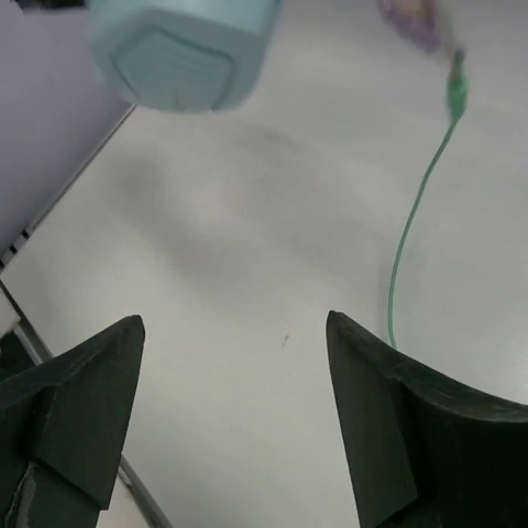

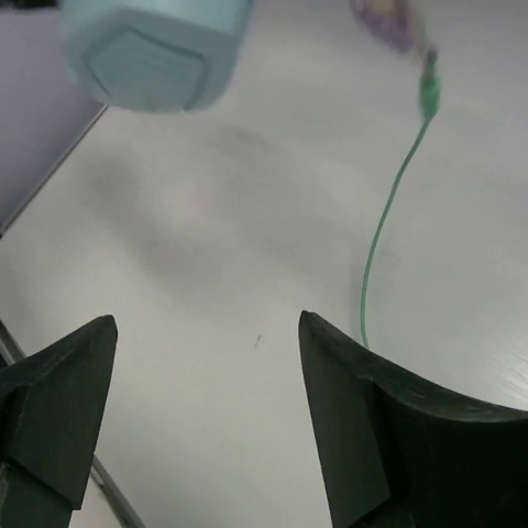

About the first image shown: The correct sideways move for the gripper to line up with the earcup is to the left.
